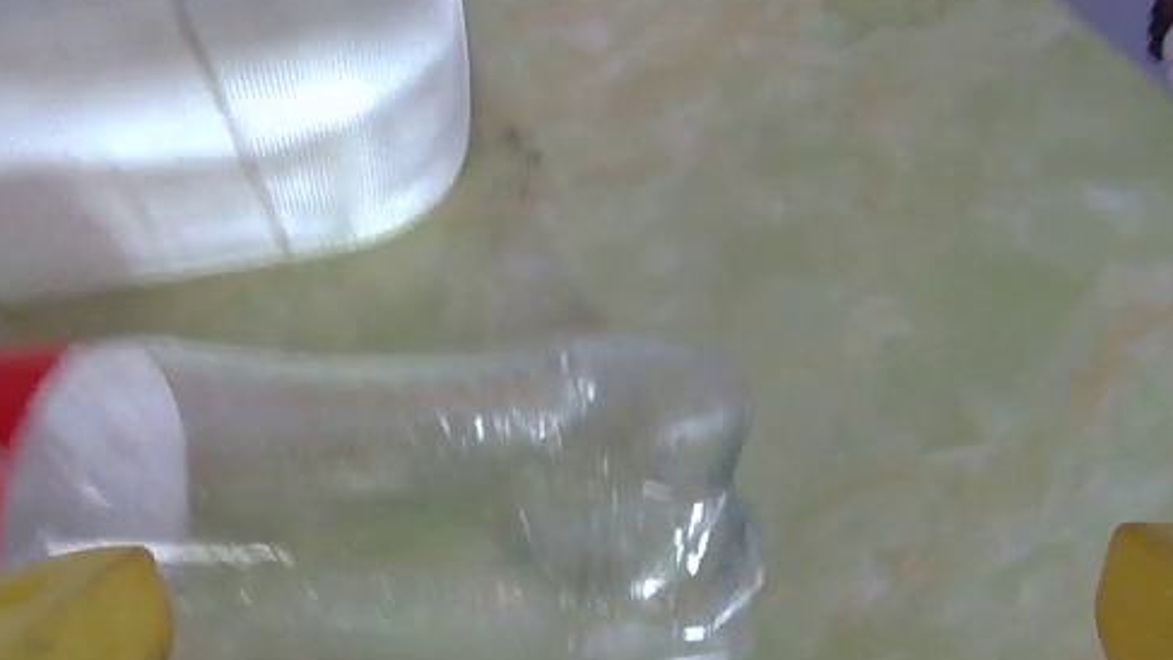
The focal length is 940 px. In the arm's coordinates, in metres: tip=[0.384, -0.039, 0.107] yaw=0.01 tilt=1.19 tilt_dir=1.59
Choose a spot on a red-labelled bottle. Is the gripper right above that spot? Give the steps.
Red-labelled bottle: at (439, 480)
Spot straight below the gripper: below the picture
Error right in the picture ~ -0.043 m
Error up in the picture ~ 0.059 m
Picture right, in the arm's axes = (cos(yaw), sin(yaw)) = (cos(0.01), sin(0.01)) = (1.000, 0.010)
Picture up, in the arm's axes = (-sin(yaw), cos(yaw)) = (-0.010, 1.000)
Move = error right * picture right + error up * picture up = -0.043 * (1.000, 0.010) + 0.059 * (-0.010, 1.000) = (-0.044, 0.059) m
Target = tip + move = (0.384, -0.039) + (-0.044, 0.059) = (0.340, 0.020) m
Distance to move = sqrt((-0.044)**2 + 0.059**2) = 0.074 m
Lined up (within 0.02 m)? 0.074 >= 0.02, so no
